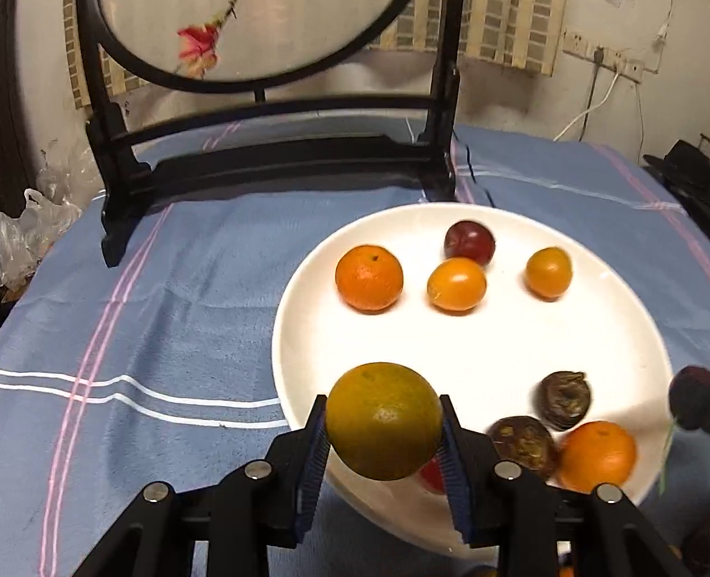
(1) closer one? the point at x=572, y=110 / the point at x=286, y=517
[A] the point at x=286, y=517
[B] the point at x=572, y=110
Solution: [A]
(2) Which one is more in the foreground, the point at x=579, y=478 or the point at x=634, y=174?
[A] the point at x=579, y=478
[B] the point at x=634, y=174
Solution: [A]
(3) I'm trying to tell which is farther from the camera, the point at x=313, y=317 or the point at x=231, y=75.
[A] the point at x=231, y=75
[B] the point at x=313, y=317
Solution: [A]
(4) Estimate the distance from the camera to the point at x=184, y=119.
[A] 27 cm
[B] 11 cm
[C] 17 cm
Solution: [A]
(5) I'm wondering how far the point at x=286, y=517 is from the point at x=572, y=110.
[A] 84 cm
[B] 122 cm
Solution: [B]
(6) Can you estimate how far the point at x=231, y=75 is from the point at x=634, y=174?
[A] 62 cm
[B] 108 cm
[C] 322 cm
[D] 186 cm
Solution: [A]
